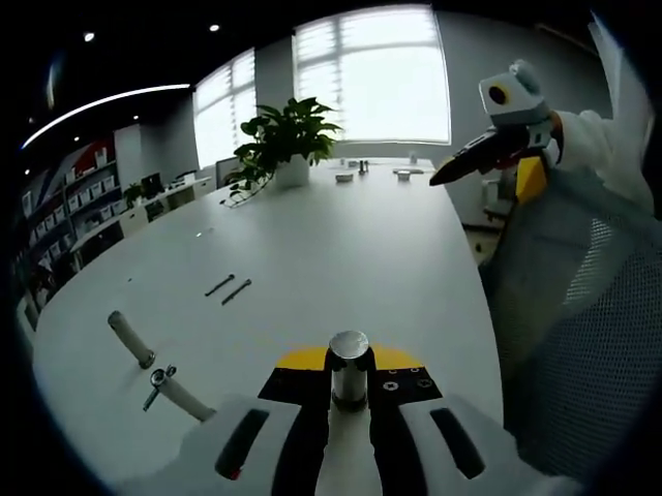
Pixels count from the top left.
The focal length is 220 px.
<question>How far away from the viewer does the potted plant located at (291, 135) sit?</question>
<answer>714 mm.</answer>
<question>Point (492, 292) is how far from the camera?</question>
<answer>223 mm.</answer>
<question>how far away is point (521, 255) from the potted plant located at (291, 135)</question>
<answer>791 mm.</answer>
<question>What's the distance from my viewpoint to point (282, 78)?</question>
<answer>2054 mm.</answer>
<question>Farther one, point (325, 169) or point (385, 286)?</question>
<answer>Point (325, 169).</answer>
